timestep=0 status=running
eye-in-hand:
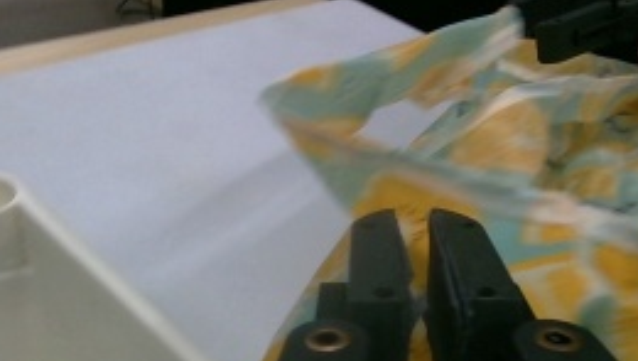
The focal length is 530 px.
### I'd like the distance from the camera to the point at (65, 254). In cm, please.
15.5 cm.

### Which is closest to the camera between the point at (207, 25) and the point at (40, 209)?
The point at (40, 209), by the look of it.

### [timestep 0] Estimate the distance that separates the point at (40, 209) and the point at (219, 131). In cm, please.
I get 19.6 cm.

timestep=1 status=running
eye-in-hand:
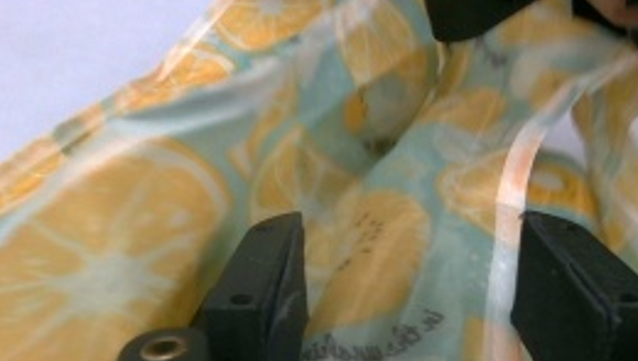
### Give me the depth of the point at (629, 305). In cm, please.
It's about 6.4 cm away.

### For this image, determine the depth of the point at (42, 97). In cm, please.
I'd estimate 28.0 cm.

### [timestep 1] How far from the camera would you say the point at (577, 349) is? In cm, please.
I'd estimate 7.0 cm.

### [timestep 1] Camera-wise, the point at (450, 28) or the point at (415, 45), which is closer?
The point at (450, 28) is closer to the camera.

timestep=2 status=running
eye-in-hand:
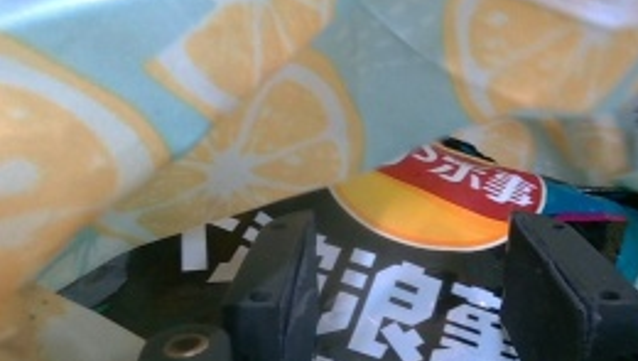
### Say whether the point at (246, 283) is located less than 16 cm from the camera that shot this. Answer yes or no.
yes

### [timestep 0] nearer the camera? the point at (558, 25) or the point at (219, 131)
That's the point at (558, 25).

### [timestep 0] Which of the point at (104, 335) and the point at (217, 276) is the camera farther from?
The point at (217, 276) is deeper.

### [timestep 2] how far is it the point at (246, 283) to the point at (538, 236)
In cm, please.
Approximately 4.7 cm.

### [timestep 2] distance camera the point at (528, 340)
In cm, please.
The point at (528, 340) sits about 8.2 cm away.

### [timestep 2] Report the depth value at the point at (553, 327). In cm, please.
7.3 cm or so.

